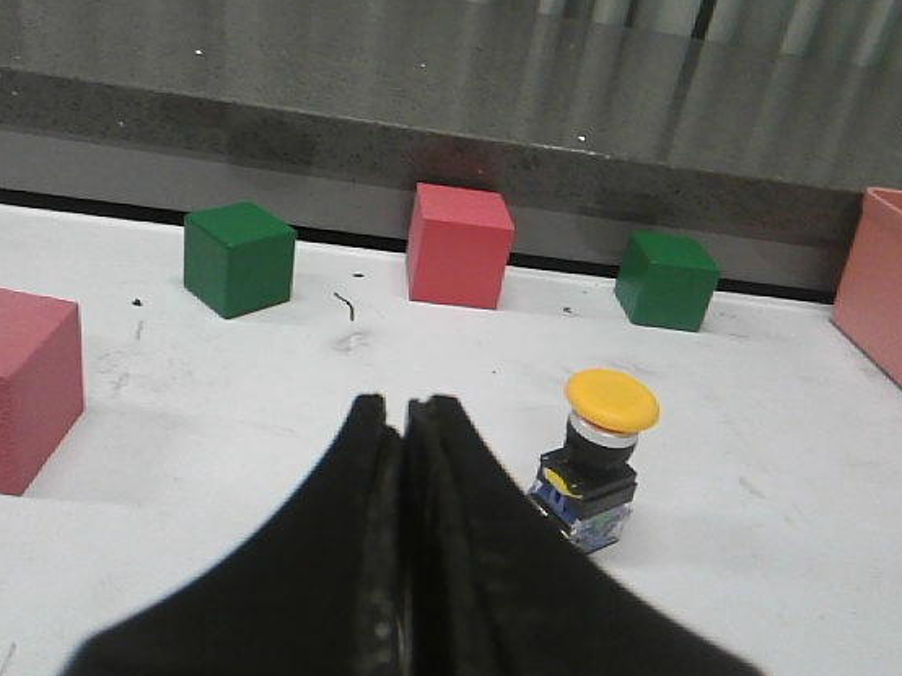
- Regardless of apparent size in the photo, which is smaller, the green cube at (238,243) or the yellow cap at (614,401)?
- The yellow cap
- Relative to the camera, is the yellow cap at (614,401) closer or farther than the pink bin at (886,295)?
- Closer
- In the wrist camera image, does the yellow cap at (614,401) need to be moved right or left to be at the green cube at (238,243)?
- Left
